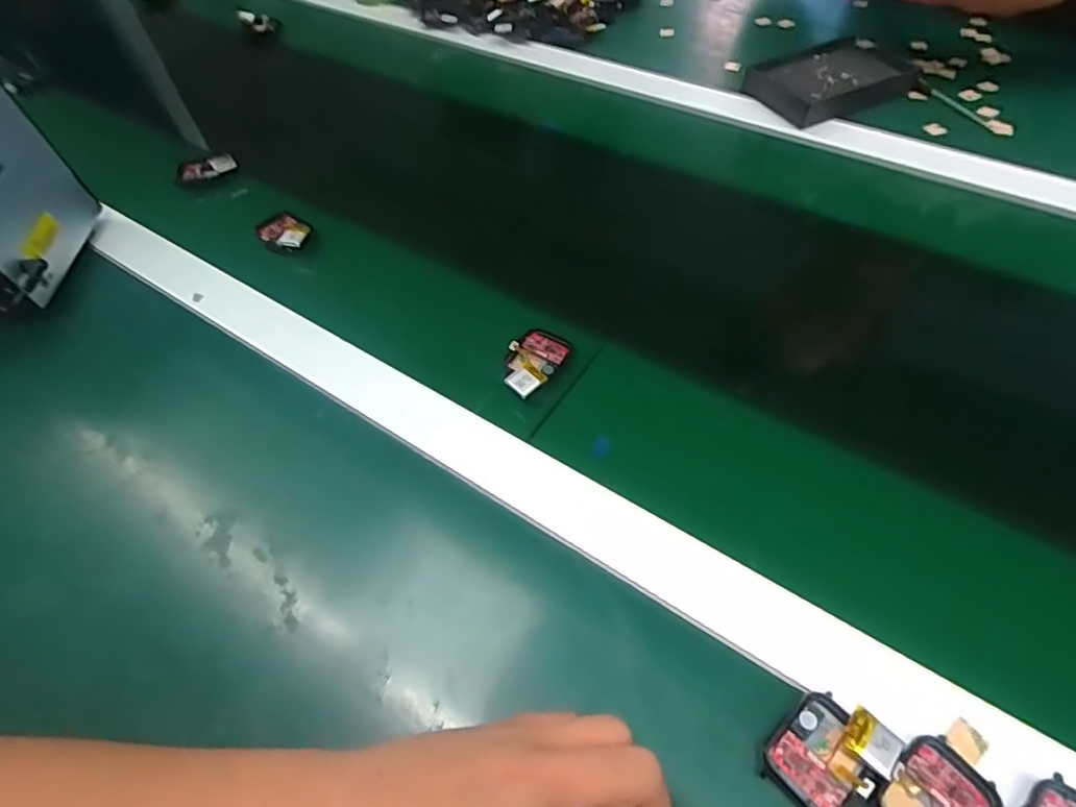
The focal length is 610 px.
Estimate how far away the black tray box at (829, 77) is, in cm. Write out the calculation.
Edges: (740, 90), (918, 75)
Real span ≈ 17.3 cm
Apparent span = √((918 - 740)² + (90 - 75)²) = 179 px
Depth = focal length · real span / apparent span = 610 · 17.3 / 179 = 59.0 cm
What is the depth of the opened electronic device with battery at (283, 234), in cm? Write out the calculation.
Edges: (255, 231), (312, 231)
Real span ≈ 4.7 cm
Apparent span = 312 - 255 = 57 px
Depth = focal length · real span / apparent span = 610 · 4.7 / 57 = 50.3 cm
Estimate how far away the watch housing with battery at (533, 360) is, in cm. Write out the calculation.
Edges: (563, 339), (516, 395)
Real span ≈ 4.8 cm
Apparent span = √((563 - 516)² + (395 - 339)²) = 73 px
Depth = focal length · real span / apparent span = 610 · 4.8 / 73 = 40.1 cm
